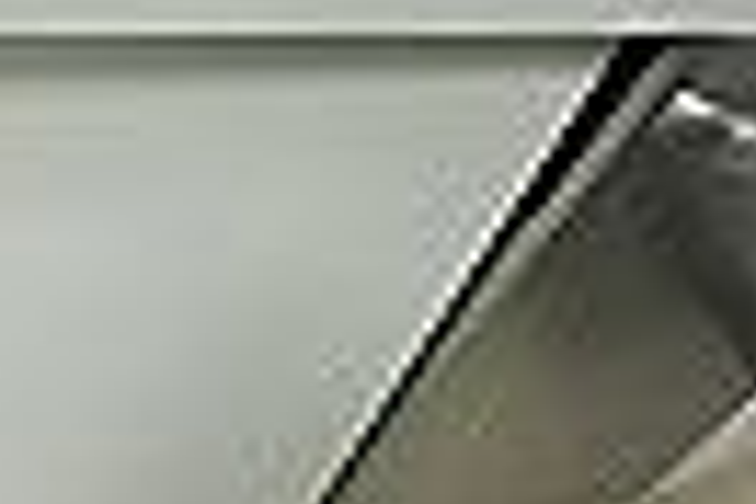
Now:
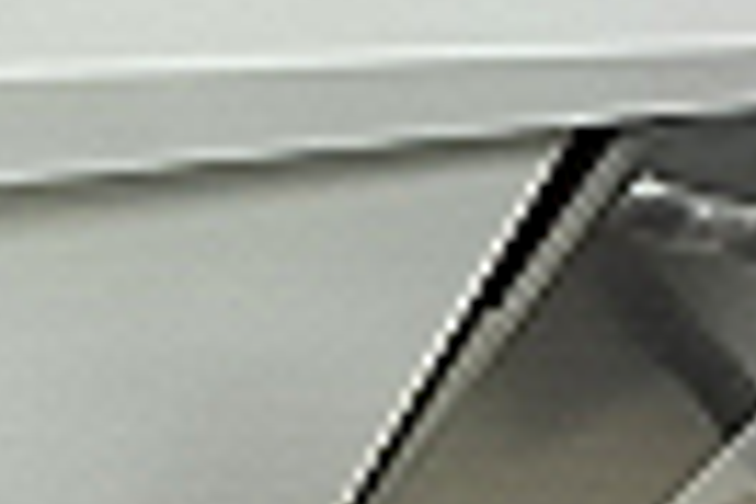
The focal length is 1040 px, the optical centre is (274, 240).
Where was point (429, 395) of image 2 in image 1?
[470, 299]
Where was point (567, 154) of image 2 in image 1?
[612, 65]
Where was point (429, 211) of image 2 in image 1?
[480, 114]
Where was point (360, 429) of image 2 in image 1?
[403, 325]
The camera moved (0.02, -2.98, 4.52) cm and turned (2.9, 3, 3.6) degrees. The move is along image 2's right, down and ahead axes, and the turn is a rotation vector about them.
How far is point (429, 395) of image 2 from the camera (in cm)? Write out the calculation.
Same point in image 1: (470, 299)
Lens distortion: small
Without the rotation = (470, 299) rotated by (-2.9, -3, -3.6) degrees = (420, 341)
Parallax in y = 341 - 395 = -54 px
Pixels from centre = 341 - 240 = 101 px
Depth = (focal length * move down - pixels from centre * move ahead) / parallax = (1040 * (-2.98) - 101 * 4.52) / (-54) = (-3099.2 - 456.52) / (-54) = -3555.72 / (-54) = 65.8 cm
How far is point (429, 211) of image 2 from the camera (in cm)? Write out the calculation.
Same point in image 1: (480, 114)
Lens distortion: small
Without the rotation = (480, 114) rotated by (-2.9, -3, -3.6) degrees = (417, 157)
Parallax in y = 157 - 211 = -54 px
Pixels from centre = 157 - 240 = -83 px
Depth = (focal length * move down - pixels from centre * move ahead) / parallax = (1040 * (-2.98) - (-83) * 4.52) / (-54) = (-3099.2 - (-375.16)) / (-54) = -2724.04 / (-54) = 50.4 cm
